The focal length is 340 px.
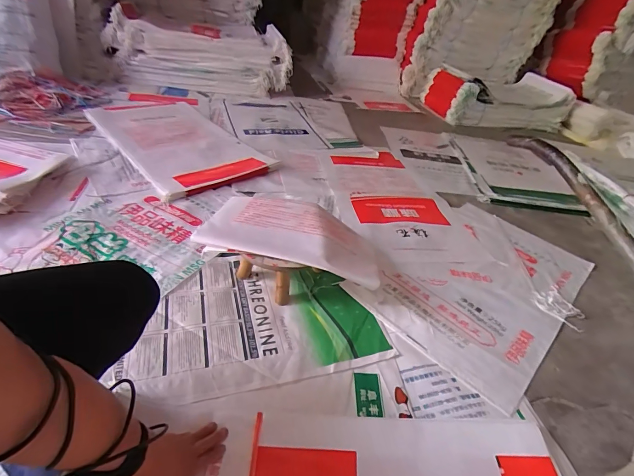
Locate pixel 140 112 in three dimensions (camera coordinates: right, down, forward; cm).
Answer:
(-87.4, -62.3, 168.5)

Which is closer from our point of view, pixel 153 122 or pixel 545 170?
pixel 153 122

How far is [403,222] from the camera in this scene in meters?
1.312

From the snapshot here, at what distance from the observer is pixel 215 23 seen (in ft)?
7.674

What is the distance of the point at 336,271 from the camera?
0.866 metres

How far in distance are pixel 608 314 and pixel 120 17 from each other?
96.89 inches

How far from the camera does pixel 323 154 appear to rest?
169.5 cm

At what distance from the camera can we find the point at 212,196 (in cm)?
127.1

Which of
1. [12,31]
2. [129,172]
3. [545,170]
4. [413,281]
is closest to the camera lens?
[413,281]

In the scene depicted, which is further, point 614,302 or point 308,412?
point 614,302

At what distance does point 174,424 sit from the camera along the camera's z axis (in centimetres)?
65.1

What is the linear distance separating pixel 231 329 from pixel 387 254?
55.9cm

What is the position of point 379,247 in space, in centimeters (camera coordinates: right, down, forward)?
(21.2, 3.2, 115.6)

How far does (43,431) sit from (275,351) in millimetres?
510

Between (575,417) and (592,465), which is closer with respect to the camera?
(592,465)

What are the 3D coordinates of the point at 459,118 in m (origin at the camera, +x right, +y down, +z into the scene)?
(1.038, -0.868, 2.471)

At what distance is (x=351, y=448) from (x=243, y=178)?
1065 mm

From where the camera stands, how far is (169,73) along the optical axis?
2.031 metres

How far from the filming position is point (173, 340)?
2.623 feet

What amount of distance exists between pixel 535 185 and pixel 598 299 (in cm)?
83.4

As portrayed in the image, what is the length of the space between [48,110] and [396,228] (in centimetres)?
164.2

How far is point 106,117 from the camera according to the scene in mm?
1604

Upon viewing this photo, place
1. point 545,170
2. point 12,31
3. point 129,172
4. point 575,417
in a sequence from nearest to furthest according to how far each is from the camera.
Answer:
point 575,417, point 129,172, point 12,31, point 545,170
